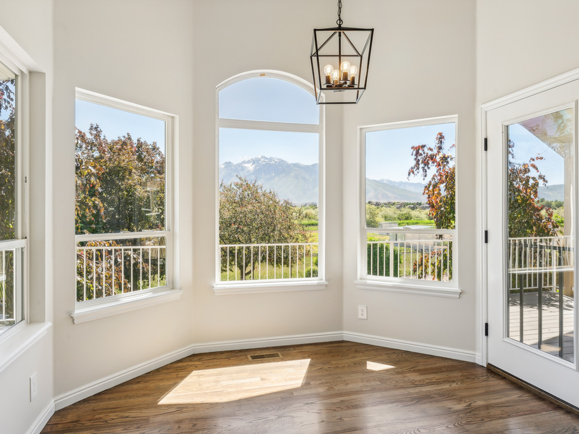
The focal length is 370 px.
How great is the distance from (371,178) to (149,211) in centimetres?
209

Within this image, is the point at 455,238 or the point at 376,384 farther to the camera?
the point at 455,238

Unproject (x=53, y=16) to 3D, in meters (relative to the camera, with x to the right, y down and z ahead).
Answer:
(-1.49, -1.27, 2.35)

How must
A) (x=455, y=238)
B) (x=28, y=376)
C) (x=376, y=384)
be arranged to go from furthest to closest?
(x=455, y=238), (x=376, y=384), (x=28, y=376)

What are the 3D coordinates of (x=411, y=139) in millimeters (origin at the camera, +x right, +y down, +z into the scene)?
(1148, -731, 3529)

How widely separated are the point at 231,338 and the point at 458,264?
216cm

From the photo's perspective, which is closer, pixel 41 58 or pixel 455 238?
pixel 41 58

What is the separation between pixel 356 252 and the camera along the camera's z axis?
3702mm

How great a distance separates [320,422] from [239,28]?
10.8ft

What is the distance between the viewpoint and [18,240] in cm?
213

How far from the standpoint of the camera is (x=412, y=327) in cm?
347

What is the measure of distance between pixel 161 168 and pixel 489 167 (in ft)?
8.95

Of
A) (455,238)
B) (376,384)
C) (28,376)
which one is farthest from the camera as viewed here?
(455,238)

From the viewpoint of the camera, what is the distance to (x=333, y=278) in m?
3.76

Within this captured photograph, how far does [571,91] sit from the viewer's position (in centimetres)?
239

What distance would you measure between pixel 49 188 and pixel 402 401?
2690mm

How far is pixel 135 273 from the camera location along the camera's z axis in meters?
3.01

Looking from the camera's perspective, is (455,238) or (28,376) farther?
(455,238)

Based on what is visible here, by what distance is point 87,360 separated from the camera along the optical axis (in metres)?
2.57

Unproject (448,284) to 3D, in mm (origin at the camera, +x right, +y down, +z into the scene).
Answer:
(1427, 607, 3374)

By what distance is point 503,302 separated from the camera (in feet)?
9.64

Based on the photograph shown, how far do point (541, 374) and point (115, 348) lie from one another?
9.96ft

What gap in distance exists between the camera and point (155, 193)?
3157mm
